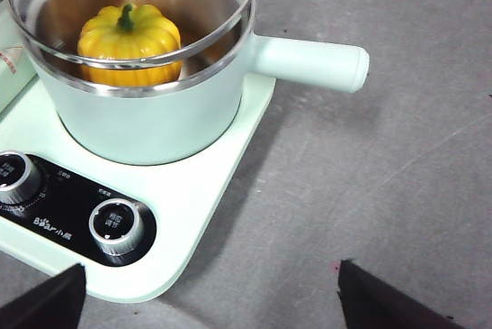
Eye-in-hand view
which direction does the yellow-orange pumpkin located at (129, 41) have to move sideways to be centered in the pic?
right
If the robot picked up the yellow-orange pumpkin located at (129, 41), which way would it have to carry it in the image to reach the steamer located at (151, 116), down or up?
down
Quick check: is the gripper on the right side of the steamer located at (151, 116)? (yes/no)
yes
